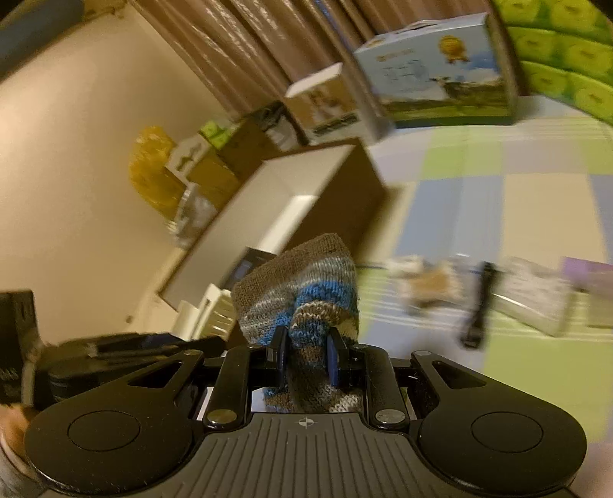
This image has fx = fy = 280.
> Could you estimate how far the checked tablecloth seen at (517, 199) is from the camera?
approx. 30.4 cm
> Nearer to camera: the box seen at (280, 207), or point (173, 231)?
the box seen at (280, 207)
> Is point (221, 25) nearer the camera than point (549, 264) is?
no
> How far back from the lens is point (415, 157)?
approx. 48.0 cm
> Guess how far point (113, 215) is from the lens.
approx. 139.6 cm
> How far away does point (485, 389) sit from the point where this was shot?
approx. 6.1 cm
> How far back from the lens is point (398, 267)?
approx. 33.9 cm
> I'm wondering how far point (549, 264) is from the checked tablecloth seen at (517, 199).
approx. 11.3 cm
